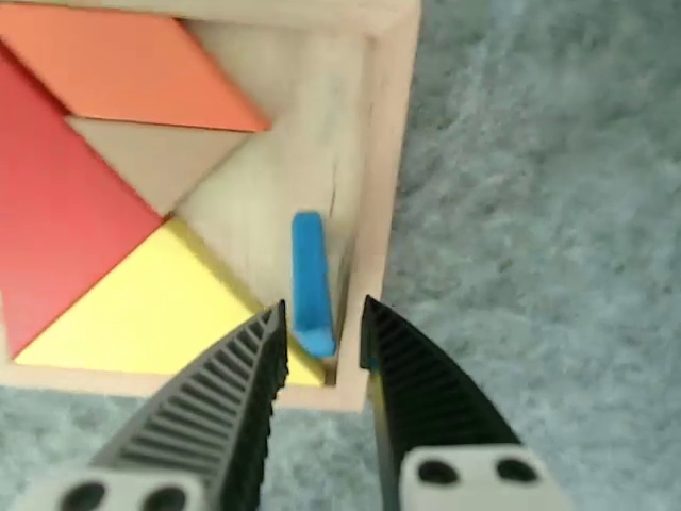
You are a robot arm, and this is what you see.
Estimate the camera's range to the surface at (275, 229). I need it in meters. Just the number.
0.142
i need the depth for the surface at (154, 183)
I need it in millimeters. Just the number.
131
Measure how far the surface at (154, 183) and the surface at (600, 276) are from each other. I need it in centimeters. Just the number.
13.4
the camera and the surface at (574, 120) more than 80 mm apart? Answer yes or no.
Yes.
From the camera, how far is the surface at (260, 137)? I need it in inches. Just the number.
5.2
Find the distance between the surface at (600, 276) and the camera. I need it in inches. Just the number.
5.9
